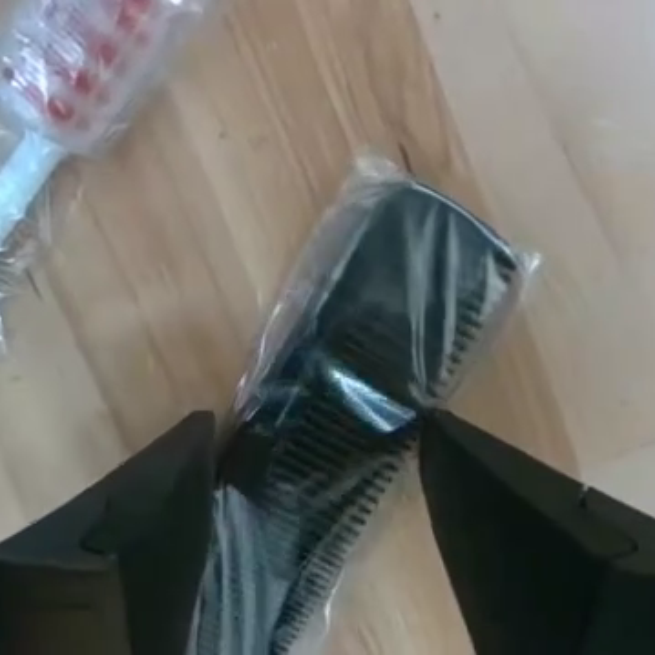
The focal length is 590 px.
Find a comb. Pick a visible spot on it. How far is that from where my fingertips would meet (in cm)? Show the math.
Where the fingertips would meet: pixel (328, 435), depth: about 11.0 cm
Comb: pixel (385, 338), depth: about 8.2 cm
Ahead = object depth - fingertip depth = 8.2 - 11.0 = -2.8 cm
Right of the fingertips: about 0.5 cm
Down from the fingertips: about -1.8 cm
Straight-line distance = sqrt(ahead^2 + right^2 + down^2) = sqrt((-2.8)^2 + 0.5^2 + (-1.8)^2) = 3.4 cm
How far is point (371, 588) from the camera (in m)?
0.094
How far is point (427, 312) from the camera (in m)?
0.081
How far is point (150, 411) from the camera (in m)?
0.088
